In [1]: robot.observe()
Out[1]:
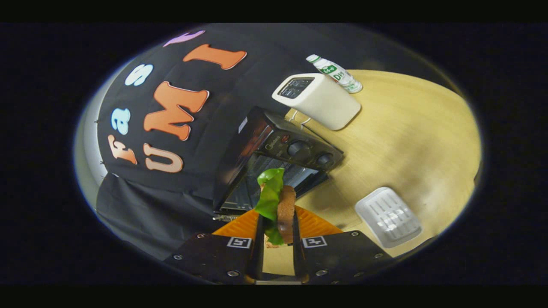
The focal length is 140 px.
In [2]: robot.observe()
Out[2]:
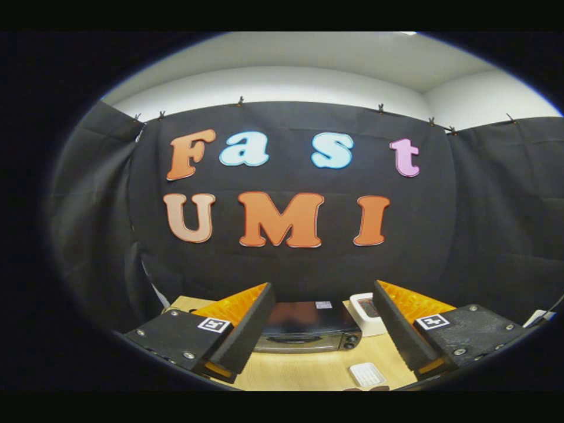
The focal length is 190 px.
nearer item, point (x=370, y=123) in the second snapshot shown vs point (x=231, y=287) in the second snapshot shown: point (x=370, y=123) in the second snapshot shown
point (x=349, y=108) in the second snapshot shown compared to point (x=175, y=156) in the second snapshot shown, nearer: point (x=349, y=108) in the second snapshot shown
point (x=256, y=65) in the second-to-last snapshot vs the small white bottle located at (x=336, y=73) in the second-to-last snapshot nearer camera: the small white bottle located at (x=336, y=73) in the second-to-last snapshot
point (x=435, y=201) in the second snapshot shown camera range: 688 mm
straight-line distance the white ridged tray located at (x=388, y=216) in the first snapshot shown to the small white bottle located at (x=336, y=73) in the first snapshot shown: 396 mm
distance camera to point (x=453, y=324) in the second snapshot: 45 mm
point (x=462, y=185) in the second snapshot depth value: 609 mm
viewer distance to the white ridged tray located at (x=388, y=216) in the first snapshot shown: 174 mm
